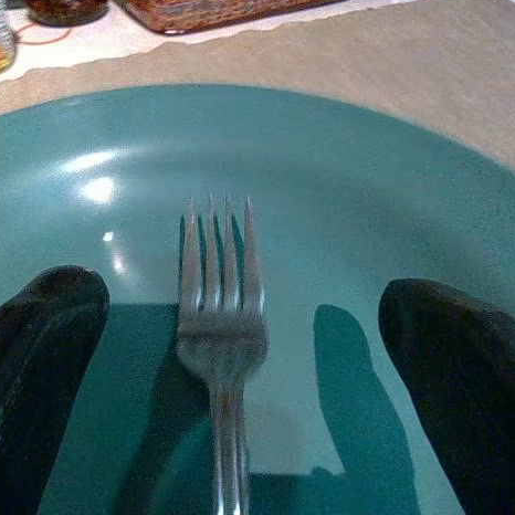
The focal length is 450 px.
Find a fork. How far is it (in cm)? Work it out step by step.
Position in the image: (220, 315)
Opposite edges: (177, 356), (265, 356)
Size in the image = 265 - 177 = 88 px
True size ≈ 2.3 cm
Distance = focal length × true size / size in the image = 450 × 2.3 / 88 = 11.8 cm
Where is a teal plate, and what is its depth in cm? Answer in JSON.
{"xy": [366, 172], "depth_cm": 14.2}
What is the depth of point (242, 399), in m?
0.108
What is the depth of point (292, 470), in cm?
9.9
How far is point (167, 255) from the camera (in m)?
0.141
